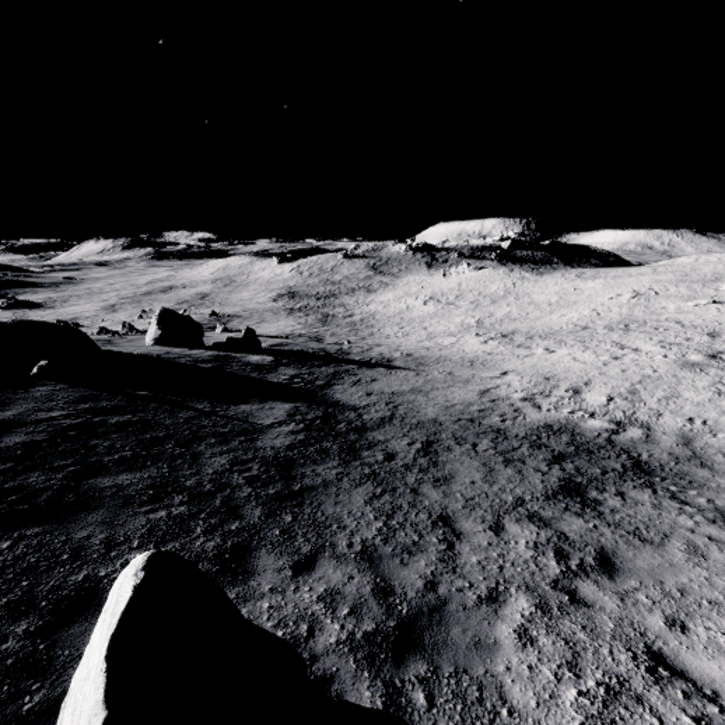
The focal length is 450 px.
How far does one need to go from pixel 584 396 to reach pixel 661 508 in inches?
422

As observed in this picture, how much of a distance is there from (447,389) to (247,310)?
6076 centimetres

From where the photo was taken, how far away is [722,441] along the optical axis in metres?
15.1

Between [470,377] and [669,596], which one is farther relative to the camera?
[470,377]

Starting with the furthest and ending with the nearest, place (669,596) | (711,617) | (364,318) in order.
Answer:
(364,318) → (669,596) → (711,617)

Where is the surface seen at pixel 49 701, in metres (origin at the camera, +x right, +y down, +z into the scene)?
(-2.91, 3.14, 4.21)

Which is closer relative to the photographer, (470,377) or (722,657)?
(722,657)

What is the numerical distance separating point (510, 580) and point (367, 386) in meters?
14.2

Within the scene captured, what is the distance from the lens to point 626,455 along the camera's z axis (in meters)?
14.2

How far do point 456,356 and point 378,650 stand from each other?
1094 inches

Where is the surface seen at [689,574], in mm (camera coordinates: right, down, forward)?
(5426, 3513, 7653)

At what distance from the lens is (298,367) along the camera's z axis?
79.9 feet

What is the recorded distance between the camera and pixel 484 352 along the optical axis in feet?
112

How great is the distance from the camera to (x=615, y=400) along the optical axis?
1967 centimetres

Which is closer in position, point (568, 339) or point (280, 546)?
point (280, 546)

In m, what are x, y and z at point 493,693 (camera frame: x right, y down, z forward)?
(1.44, 3.64, 5.08)

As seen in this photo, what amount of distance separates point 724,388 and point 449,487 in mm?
16335

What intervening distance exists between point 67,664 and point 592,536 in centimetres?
864

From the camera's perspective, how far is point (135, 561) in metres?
2.20

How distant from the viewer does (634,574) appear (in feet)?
24.9

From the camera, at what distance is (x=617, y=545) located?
8.60 meters

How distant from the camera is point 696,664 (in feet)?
18.3

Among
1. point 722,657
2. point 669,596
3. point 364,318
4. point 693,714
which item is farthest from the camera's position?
point 364,318
